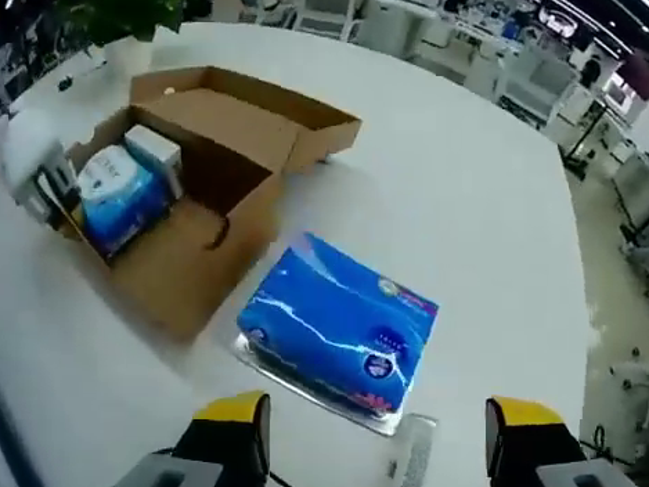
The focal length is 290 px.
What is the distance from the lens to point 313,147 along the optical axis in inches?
10.22

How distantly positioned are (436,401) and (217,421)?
0.22 meters

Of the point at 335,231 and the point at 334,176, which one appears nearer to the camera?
the point at 335,231

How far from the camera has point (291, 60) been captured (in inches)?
25.42

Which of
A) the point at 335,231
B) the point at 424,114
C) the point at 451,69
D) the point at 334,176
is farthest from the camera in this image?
the point at 451,69

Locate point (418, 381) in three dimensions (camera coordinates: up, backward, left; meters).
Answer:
(-0.126, -0.237, -0.084)

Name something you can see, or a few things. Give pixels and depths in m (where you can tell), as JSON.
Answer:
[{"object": "blue tissue pack", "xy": [341, 328], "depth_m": 0.193}, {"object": "small clear bottle", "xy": [406, 476]}, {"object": "plant", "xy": [134, 3]}, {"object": "wipe pack", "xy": [118, 198]}]

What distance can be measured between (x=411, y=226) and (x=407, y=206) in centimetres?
3.3

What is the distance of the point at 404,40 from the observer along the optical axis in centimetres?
265.9

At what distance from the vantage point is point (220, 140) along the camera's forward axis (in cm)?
27.4

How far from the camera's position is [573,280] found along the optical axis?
13.31 inches

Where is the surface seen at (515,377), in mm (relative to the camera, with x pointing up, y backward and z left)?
(-143, -243, -204)

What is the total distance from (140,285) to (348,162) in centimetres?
31.0

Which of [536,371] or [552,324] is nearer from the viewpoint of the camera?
[536,371]

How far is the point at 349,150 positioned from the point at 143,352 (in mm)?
373

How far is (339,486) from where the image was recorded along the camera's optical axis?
183 mm

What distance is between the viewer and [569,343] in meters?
0.27

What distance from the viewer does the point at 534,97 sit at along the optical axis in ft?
4.99
